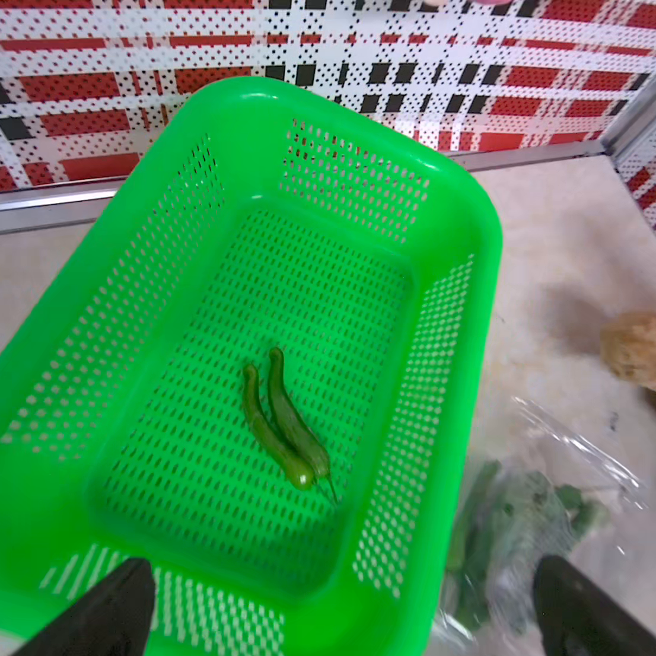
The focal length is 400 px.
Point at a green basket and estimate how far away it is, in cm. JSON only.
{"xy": [293, 231], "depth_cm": 39.0}
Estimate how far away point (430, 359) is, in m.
0.316
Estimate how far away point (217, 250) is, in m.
0.365
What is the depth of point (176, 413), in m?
0.309
